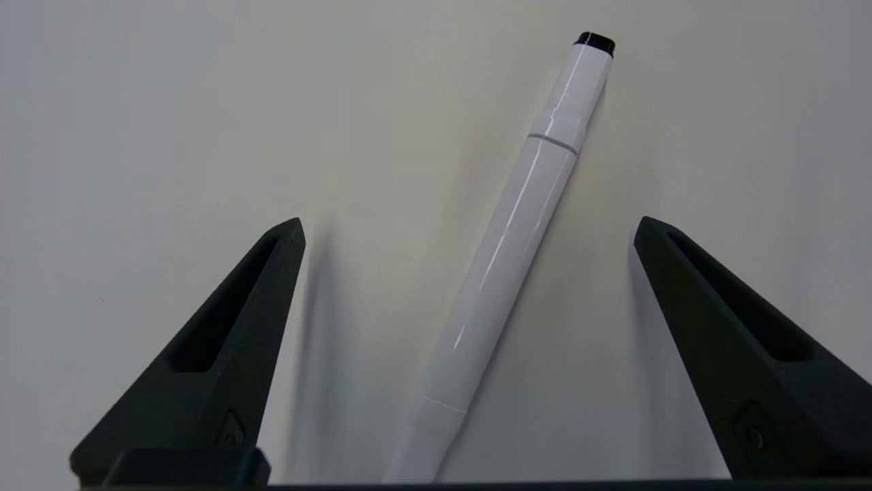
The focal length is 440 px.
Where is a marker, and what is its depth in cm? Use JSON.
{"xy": [552, 145], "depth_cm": 13.0}
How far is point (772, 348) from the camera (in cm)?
8.0
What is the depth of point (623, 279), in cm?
13.7
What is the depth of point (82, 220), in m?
0.153
